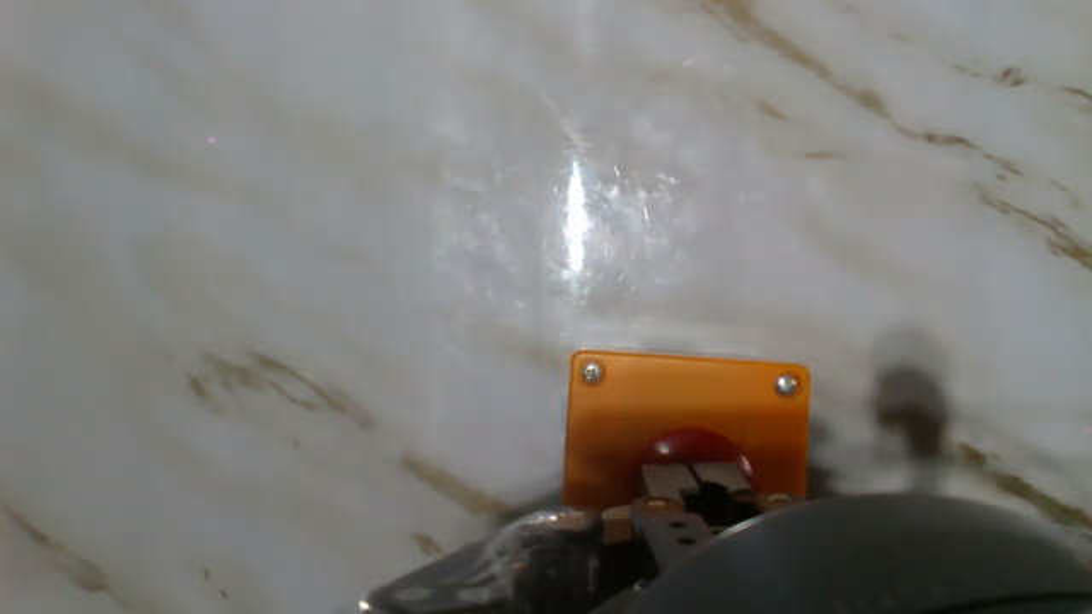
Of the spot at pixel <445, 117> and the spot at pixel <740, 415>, the spot at pixel <740, 415> is higher.
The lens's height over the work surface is 0.30 m.
